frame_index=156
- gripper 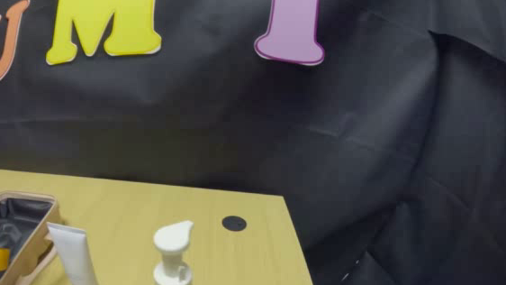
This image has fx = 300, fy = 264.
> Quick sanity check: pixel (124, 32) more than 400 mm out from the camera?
Yes.
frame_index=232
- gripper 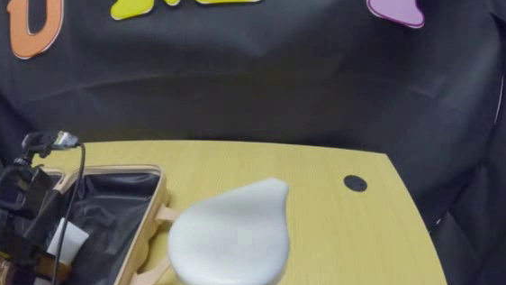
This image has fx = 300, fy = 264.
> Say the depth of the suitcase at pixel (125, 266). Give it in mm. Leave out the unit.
325
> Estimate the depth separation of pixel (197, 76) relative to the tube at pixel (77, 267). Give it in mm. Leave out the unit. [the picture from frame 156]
404
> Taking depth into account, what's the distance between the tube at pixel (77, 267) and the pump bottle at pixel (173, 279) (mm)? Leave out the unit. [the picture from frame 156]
130
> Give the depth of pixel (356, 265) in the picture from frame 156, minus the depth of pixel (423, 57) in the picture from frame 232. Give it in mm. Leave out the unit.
358
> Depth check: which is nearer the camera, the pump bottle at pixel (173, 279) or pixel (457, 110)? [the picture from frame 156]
pump bottle at pixel (173, 279)
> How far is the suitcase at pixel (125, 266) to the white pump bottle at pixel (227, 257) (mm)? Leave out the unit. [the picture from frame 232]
327
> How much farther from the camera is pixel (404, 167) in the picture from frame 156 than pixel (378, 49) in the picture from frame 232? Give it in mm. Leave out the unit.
204
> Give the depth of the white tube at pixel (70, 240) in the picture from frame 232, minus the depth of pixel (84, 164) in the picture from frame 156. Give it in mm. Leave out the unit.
-376
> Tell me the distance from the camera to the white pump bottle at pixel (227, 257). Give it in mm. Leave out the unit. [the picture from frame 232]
75
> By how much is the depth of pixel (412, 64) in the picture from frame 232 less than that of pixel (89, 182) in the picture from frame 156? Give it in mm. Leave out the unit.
104
